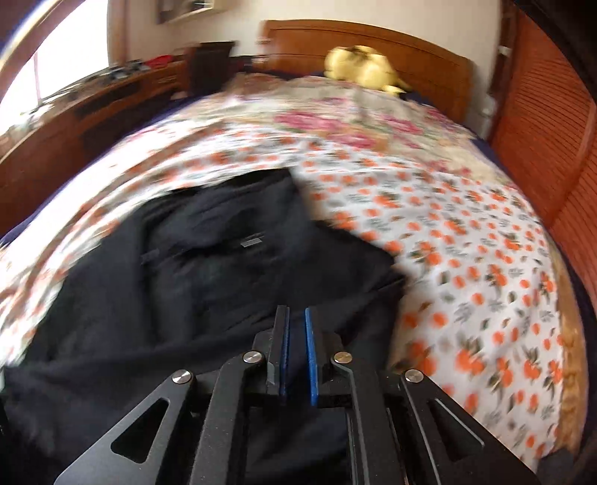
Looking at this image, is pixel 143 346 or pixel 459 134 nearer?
pixel 143 346

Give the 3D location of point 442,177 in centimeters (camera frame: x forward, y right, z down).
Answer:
(37.5, 27.7, -15.0)

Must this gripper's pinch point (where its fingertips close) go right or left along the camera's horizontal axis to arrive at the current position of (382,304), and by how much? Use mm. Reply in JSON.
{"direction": "right", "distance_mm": 67}

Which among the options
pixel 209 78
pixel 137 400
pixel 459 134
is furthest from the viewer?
pixel 209 78

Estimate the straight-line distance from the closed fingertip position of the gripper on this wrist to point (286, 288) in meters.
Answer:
0.067

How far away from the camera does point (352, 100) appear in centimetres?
76.0

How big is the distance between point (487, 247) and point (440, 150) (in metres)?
0.364

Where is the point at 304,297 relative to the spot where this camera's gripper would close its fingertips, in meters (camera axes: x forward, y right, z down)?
(0.061, 0.003, -0.002)

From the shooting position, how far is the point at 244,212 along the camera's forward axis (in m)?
0.242

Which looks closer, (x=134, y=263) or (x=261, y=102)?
(x=134, y=263)

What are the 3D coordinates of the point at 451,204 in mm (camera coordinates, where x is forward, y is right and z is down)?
(316, 246, -81)

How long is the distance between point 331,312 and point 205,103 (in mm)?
918

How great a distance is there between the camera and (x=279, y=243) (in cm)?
22.1

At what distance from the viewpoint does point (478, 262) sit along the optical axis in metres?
0.235

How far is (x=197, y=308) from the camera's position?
18.1cm

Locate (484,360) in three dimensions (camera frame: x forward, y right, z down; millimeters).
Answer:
(152, 175, 100)

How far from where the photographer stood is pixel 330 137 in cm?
45.9

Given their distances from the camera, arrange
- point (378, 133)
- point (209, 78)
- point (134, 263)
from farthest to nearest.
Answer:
point (209, 78)
point (378, 133)
point (134, 263)

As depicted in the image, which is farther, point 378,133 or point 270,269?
point 378,133

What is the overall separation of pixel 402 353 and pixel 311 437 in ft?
0.323

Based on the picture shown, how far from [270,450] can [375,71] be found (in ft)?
4.472

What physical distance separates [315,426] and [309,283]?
115mm

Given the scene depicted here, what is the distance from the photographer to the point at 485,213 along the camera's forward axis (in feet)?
1.006

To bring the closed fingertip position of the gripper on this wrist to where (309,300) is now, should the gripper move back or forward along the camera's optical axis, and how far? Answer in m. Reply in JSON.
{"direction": "forward", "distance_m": 0.058}

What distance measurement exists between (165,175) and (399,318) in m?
0.391

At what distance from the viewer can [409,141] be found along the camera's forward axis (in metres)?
0.501

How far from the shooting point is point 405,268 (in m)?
0.228
